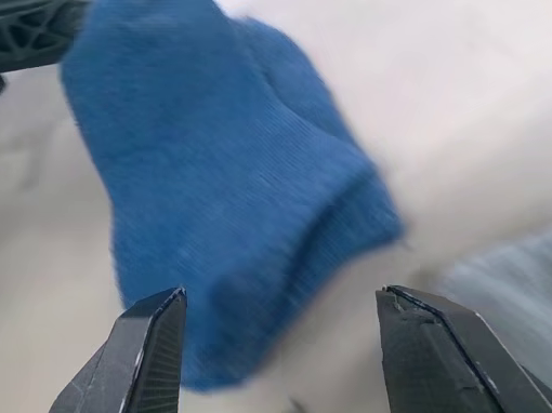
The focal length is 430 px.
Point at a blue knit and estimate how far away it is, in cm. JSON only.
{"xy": [245, 198], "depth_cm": 13.8}
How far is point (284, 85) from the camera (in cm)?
15.7
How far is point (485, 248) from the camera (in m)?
0.120
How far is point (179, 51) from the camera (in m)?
0.151
